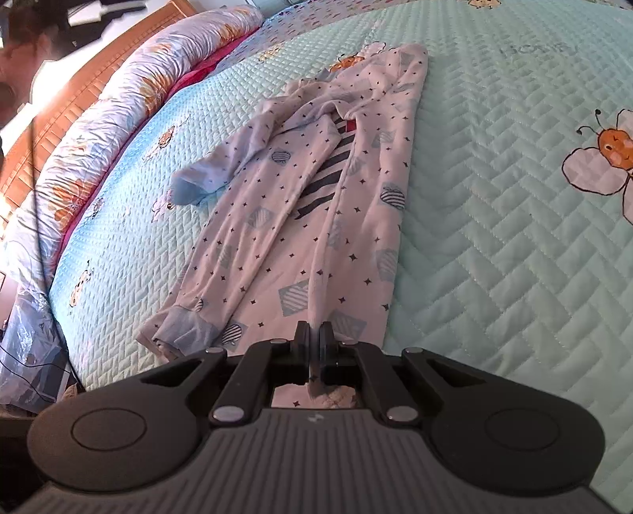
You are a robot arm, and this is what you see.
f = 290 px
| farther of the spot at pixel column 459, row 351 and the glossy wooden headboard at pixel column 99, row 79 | The glossy wooden headboard at pixel column 99, row 79 |
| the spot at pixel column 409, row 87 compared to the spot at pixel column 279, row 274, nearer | The spot at pixel column 279, row 274 |
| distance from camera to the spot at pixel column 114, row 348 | 308mm |
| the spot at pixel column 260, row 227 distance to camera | 266mm |
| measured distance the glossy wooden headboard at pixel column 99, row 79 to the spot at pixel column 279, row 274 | 1586mm |
